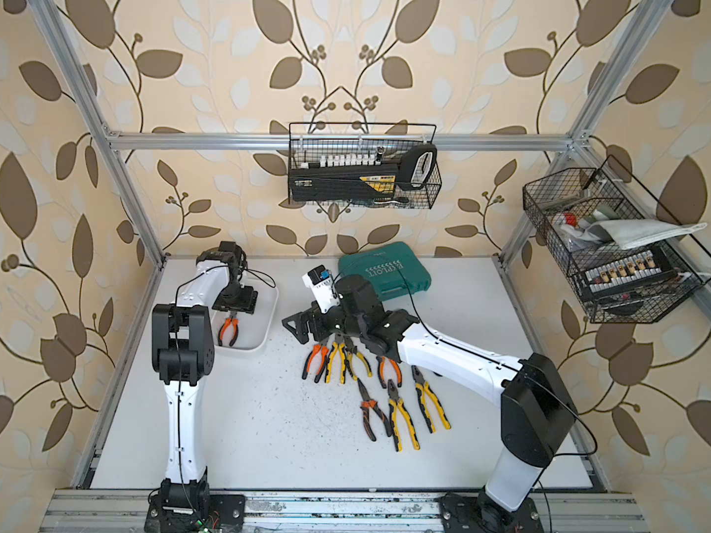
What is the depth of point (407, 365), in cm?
61.1
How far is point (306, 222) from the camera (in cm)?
115.1
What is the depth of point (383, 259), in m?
1.166
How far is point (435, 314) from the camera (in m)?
1.082
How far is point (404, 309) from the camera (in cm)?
108.8
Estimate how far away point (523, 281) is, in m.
1.214
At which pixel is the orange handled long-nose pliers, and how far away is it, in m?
(367, 404), 0.903 m
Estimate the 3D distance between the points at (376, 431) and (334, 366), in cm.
19.7
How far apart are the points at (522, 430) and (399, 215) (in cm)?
79.2
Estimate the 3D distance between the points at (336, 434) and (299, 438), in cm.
9.0
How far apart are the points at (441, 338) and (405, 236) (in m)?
0.688
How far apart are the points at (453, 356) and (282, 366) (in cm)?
53.5
